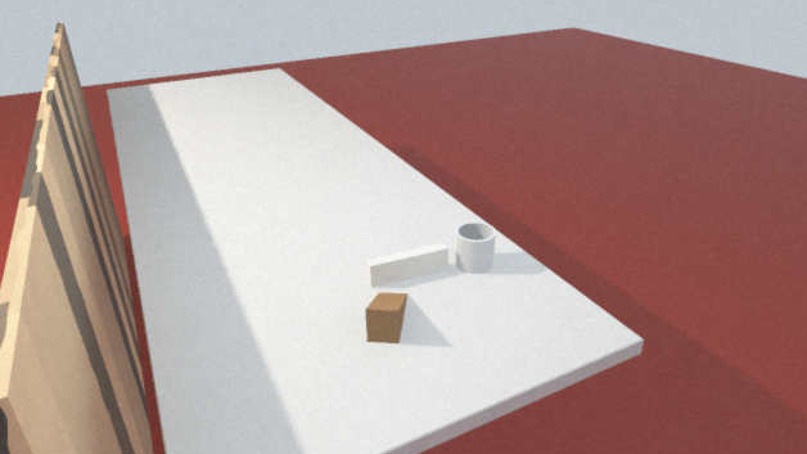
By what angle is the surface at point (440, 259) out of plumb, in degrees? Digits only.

0

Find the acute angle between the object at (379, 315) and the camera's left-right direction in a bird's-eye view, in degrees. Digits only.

84

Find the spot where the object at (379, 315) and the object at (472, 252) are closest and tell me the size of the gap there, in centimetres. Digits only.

11.8

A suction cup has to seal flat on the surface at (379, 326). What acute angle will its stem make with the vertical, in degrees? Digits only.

90

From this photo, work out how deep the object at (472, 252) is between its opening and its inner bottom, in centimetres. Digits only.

6.6

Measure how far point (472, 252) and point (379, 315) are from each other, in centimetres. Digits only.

23.6

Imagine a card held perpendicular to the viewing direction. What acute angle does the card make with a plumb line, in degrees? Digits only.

29

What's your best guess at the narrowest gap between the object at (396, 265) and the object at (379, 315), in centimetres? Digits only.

1.7

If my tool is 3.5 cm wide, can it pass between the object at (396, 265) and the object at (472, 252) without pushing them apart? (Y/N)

N

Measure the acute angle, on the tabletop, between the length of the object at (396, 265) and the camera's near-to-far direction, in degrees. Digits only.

69

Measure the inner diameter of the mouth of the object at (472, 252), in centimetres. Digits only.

6.3

